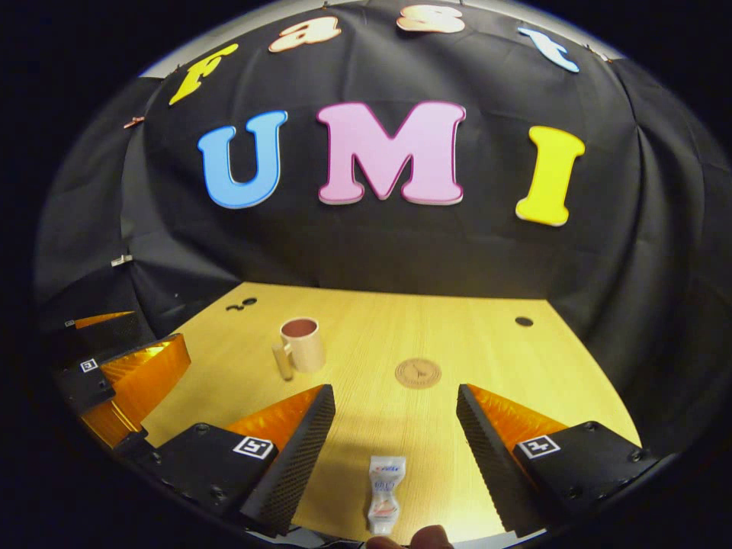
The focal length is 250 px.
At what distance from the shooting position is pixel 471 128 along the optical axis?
41.6cm

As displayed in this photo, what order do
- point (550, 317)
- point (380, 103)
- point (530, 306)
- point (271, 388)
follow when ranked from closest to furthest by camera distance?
point (271, 388) → point (380, 103) → point (550, 317) → point (530, 306)

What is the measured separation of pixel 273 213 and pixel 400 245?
373 millimetres

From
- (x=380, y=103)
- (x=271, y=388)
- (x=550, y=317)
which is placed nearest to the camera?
(x=271, y=388)

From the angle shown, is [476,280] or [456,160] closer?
[456,160]

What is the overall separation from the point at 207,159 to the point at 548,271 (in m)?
1.08

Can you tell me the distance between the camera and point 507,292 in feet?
2.07

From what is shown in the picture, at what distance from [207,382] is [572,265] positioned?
0.98m

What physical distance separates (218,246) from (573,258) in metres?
1.12

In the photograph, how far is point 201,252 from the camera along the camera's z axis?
2.434 ft

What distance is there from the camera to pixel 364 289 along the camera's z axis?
74.0 centimetres

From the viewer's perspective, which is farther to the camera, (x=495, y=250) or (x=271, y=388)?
(x=495, y=250)

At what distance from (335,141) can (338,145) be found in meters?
0.01

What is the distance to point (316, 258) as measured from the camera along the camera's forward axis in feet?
2.33

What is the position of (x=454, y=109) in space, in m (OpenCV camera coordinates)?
(0.178, -0.418, 0.397)

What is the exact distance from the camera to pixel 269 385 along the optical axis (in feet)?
1.29

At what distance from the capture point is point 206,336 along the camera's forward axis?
53.3 centimetres

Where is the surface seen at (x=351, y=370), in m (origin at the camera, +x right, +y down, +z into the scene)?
(-0.031, 0.207, 0.433)

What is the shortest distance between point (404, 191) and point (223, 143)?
1.830ft

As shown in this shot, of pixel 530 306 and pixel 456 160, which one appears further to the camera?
pixel 530 306

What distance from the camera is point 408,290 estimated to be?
0.71 metres

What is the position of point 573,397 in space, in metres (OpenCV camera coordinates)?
(0.382, 0.265, 0.276)

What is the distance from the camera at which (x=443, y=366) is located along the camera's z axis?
43.0 centimetres
